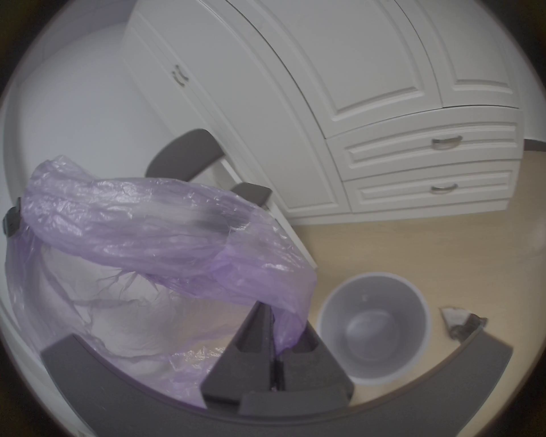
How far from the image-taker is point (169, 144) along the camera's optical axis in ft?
1.839

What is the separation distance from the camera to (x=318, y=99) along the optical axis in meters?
0.373

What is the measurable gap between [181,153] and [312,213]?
716mm

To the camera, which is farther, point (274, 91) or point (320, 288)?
point (320, 288)

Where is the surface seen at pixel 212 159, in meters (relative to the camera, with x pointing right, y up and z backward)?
(-0.285, 0.283, -0.641)

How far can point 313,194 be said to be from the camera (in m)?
0.680

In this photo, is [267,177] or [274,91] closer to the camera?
[274,91]

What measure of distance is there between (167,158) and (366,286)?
880mm

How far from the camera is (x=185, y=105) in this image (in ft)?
1.868

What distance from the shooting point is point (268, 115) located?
1.586 feet

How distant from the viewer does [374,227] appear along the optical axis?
61.1cm

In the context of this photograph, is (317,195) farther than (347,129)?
Yes

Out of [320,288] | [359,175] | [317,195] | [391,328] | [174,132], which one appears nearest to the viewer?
[391,328]

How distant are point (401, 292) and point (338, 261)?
36.3 cm

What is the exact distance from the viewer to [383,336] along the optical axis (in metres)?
0.312

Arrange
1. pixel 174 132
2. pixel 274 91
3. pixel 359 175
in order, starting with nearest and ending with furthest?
pixel 274 91
pixel 359 175
pixel 174 132

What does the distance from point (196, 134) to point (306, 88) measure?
51.5 cm

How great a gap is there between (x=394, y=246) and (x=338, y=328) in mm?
398

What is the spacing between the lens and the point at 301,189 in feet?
2.276

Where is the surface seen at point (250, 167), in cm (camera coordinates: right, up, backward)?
(-11.7, 26.4, -72.8)

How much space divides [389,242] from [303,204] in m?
0.450

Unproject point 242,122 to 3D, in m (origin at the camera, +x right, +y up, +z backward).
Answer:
(-0.129, 0.406, -0.550)

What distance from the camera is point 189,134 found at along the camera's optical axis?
578mm
